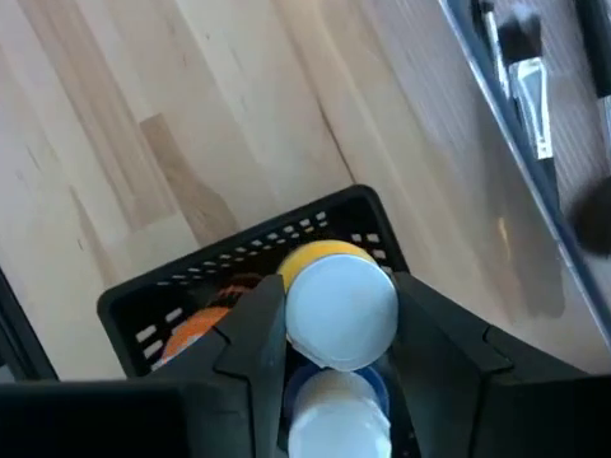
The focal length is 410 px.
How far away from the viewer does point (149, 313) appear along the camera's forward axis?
171mm

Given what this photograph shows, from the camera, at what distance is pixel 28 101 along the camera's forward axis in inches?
8.16

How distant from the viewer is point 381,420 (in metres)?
0.11

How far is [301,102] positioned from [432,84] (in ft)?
0.21

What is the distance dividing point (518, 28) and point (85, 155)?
0.22 metres

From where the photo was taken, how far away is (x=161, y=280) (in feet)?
0.52

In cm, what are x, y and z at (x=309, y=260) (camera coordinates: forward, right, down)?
(11.1, 0.1, 0.8)

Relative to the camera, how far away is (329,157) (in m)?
0.20

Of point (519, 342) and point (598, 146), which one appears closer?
point (519, 342)

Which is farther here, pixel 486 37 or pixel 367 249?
pixel 486 37

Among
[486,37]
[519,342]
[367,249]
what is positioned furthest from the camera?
[486,37]

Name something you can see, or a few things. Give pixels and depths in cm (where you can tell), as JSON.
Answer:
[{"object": "white cap", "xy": [340, 309], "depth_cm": 9.7}, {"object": "small black basket", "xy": [177, 299], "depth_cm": 19.3}, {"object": "yellow bottle", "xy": [316, 255]}]

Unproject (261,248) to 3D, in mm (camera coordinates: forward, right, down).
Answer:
(175, -18, 8)

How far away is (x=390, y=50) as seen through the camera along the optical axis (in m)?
0.20

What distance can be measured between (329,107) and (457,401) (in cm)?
15.9

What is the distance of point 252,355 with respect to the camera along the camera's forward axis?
0.217 ft

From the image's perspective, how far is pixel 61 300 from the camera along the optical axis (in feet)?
0.70

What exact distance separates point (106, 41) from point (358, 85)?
0.13 metres
